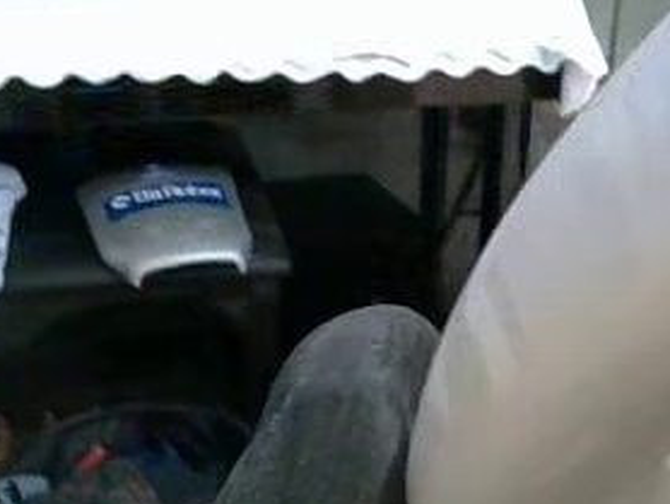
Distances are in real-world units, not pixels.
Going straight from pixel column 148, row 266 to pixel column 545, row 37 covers 514 millimeters.
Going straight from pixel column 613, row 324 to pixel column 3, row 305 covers 1025 millimeters.
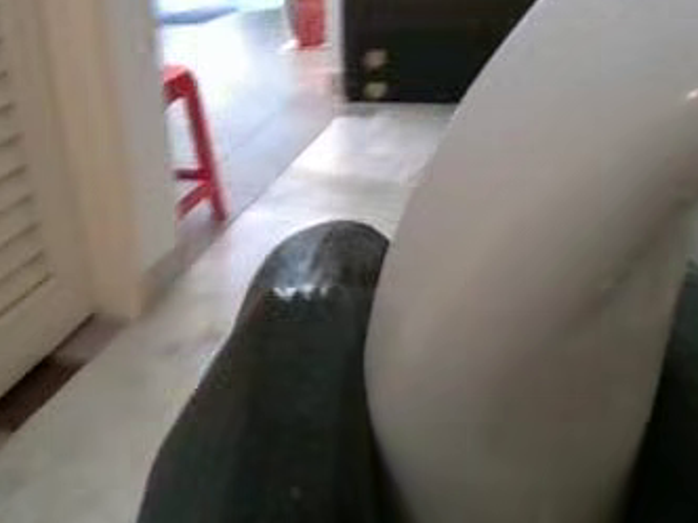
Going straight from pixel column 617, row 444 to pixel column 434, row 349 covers 16 millimeters.
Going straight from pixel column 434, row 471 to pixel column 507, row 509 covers 6 millimeters.
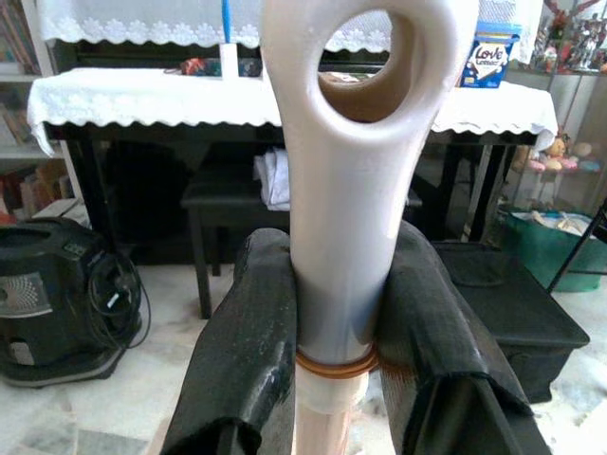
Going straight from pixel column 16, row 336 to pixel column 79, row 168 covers 488 millimeters.
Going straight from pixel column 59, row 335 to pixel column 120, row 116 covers 564 millimeters.
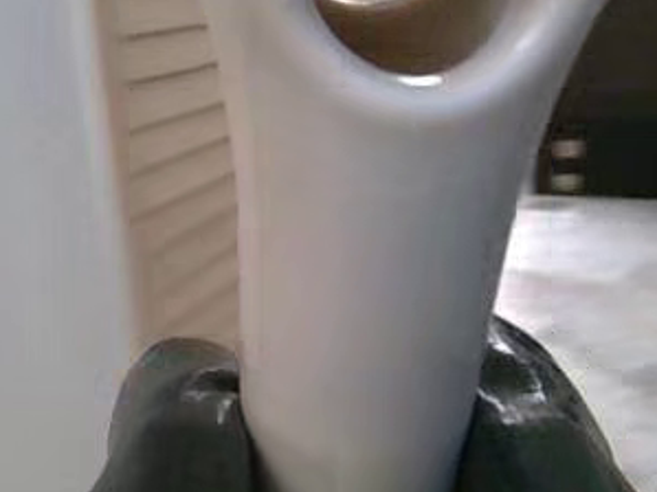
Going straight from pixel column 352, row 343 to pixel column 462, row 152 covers 17 millimeters.
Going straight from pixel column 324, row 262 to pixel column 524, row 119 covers 17 millimeters.
